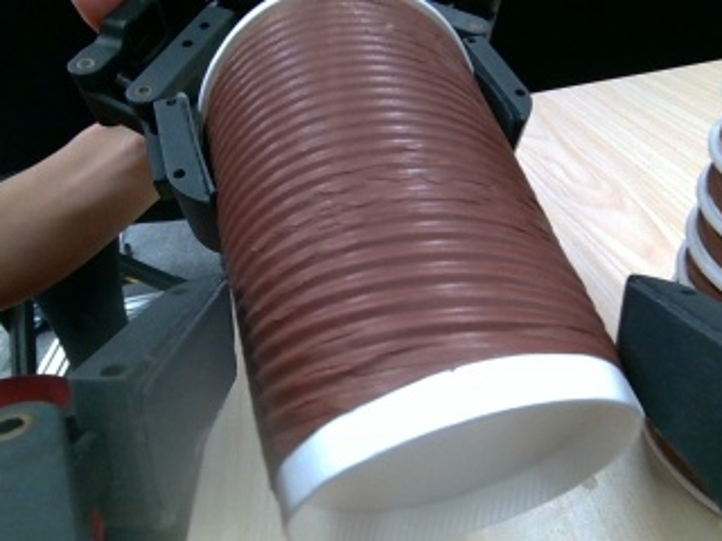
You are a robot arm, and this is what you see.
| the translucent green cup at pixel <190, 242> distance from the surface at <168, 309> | Can't see any translucent green cup |
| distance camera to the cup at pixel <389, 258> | 0.081 meters |
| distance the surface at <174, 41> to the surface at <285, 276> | 0.099 meters |
